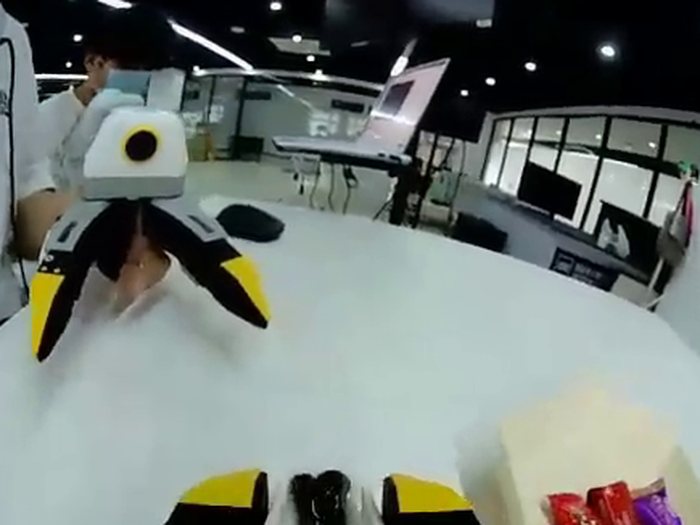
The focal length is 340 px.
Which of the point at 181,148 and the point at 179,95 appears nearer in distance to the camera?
the point at 181,148

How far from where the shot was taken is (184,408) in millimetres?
153

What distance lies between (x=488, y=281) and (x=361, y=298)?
0.24 m

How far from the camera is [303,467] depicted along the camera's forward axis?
0.452ft

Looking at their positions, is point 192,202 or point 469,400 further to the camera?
point 192,202

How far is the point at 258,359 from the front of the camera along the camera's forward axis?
0.21 metres

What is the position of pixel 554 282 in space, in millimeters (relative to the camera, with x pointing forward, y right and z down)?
(589, 405, 23)

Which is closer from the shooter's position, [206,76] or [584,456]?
[584,456]

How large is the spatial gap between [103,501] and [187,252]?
0.16 m

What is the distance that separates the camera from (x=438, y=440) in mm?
172

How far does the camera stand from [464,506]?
0.244ft

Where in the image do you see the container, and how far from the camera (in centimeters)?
(581, 459), 16.0 centimeters

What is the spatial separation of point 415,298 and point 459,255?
0.25 metres

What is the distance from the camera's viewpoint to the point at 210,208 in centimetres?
52.9

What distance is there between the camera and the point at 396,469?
14.7cm

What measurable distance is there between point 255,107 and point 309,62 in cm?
119.3

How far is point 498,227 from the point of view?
8.598 ft

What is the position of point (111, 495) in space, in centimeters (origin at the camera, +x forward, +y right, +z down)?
(9.2, -10.1, 9.5)
